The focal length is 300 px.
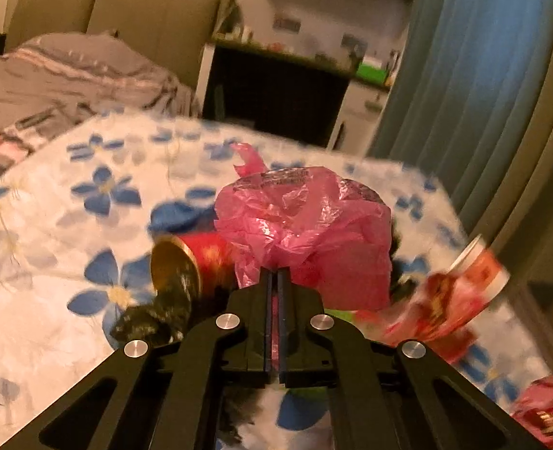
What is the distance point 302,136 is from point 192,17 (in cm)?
94.0

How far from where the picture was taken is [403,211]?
20.44 inches

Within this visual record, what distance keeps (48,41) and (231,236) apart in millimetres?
1860

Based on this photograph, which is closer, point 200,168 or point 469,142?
point 200,168

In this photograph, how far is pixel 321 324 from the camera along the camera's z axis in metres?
0.083

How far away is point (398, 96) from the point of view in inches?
45.67

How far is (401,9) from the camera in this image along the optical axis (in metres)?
1.431

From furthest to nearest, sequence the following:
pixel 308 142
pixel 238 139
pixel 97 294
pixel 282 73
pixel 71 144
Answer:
1. pixel 308 142
2. pixel 282 73
3. pixel 238 139
4. pixel 71 144
5. pixel 97 294

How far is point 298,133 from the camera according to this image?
154.1cm

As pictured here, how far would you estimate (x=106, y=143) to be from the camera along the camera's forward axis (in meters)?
0.431

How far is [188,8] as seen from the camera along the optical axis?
127.3cm

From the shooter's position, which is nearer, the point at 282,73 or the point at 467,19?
the point at 467,19

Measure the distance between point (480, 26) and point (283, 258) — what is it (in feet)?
3.298

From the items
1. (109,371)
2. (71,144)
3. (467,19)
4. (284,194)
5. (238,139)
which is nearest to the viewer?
(109,371)

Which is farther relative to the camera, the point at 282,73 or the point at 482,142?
the point at 282,73

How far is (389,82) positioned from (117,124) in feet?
4.855

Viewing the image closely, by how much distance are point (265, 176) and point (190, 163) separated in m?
0.338

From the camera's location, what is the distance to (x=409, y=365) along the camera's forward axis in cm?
6.5

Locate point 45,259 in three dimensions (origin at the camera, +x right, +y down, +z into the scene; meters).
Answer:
(-0.227, 0.042, 0.224)

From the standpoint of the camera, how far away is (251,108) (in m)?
1.583

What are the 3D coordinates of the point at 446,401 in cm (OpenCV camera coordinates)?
(4.3, 4.7, 5.7)

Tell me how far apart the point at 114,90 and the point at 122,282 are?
115.3 centimetres

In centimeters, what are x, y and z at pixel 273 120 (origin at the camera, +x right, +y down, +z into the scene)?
(-1.6, -58.0, 156.7)
